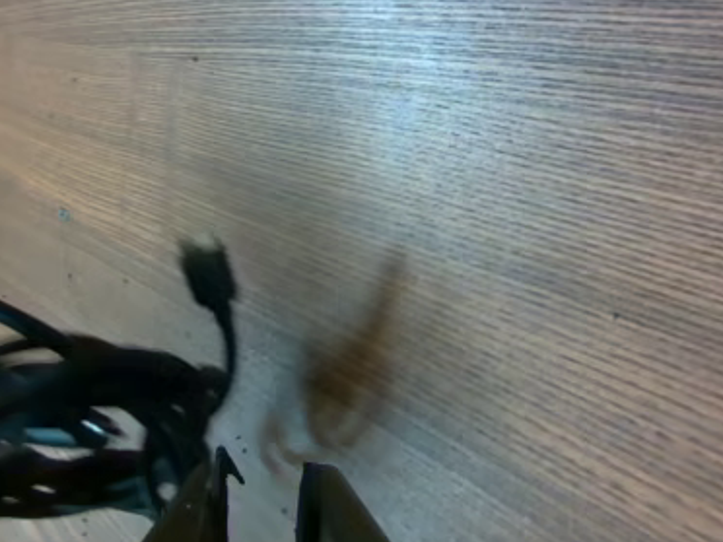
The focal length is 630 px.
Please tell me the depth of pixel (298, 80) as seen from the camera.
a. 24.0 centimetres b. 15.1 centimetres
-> a
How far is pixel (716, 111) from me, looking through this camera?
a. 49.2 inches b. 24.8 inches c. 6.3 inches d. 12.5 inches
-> c
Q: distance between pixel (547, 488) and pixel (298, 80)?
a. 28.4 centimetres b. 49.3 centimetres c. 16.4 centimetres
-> c
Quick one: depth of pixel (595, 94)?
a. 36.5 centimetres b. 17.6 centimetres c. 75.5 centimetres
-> b
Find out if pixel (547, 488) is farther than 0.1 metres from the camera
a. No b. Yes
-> b
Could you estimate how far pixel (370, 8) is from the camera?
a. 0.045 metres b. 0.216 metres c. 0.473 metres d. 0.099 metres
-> b
